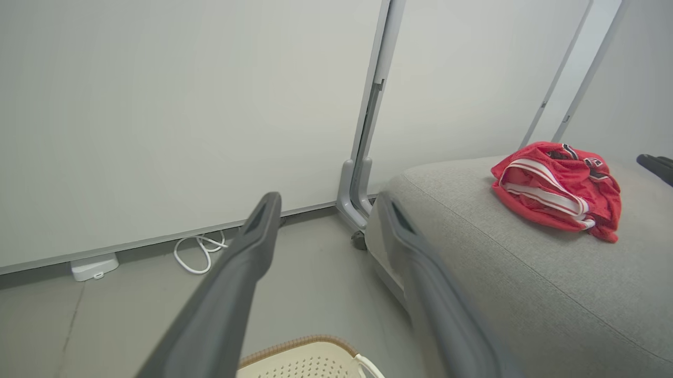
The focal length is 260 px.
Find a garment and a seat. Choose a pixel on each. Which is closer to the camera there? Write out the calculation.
Garment: pixel (557, 187), depth ≈ 39.5 cm
Seat: pixel (569, 292), depth ≈ 33.4 cm
Compare the depths: 33.4 < 39.5
Closer to the camera: seat
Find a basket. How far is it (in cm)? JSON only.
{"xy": [316, 356], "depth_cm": 42.7}
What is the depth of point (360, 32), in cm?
66.2
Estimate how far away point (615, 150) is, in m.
1.057
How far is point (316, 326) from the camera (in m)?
0.597
